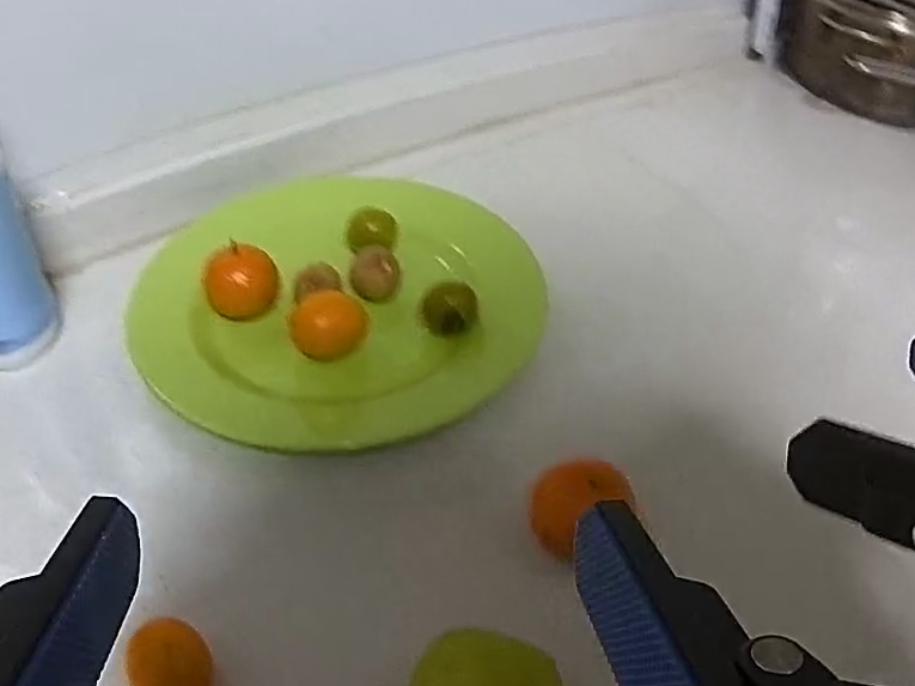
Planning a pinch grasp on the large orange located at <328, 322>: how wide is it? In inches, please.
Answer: Roughly 1.4 inches.
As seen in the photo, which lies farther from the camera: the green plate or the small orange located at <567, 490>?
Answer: The green plate is the farther one.
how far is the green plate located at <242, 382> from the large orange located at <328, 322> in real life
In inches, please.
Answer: That's roughly 2.0 inches.
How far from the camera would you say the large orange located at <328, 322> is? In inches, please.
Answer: I'd say 14.0 inches.
